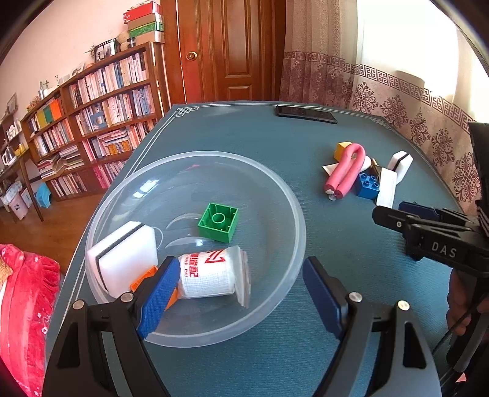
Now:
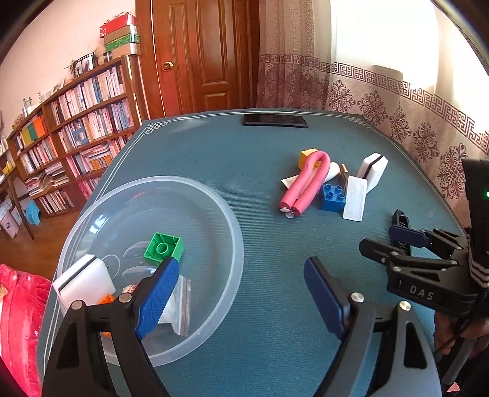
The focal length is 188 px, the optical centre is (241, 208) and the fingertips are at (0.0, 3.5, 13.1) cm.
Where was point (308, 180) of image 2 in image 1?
[347, 168]
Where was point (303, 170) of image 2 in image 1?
[342, 159]
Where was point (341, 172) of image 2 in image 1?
[373, 165]
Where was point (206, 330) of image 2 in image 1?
[270, 302]
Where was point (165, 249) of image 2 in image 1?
[222, 219]
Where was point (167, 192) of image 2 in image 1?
[216, 167]
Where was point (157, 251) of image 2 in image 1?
[212, 220]
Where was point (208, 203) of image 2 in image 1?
[262, 178]
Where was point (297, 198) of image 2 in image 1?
[339, 183]
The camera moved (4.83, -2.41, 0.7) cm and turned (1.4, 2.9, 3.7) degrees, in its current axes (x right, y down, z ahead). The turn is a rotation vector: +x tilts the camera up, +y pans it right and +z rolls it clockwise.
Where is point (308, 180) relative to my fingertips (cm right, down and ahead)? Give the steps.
Match in image 1: (347, 168)
Lens distortion: too large to triangulate
Depth ≈ 23.7 cm
Right of the camera ≈ 8.9 cm
Down from the camera ≈ -3.8 cm
Offset = (right, down, depth) − fingertips = (8.9, -3.8, 23.7) − (0.0, 3.5, 13.1) = (8.9, -7.3, 10.6) cm
Would closing now pinch that exact spot? no
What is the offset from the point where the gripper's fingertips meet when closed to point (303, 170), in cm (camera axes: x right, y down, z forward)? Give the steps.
Match in image 1: (342, 159)
Lens distortion: too large to triangulate
Depth ≈ 24.1 cm
Right of the camera ≈ 8.4 cm
Down from the camera ≈ -5.2 cm
Offset = (right, down, depth) − fingertips = (8.4, -5.2, 24.1) − (0.0, 3.5, 13.1) = (8.4, -8.7, 11.0) cm
Would closing now pinch that exact spot? no
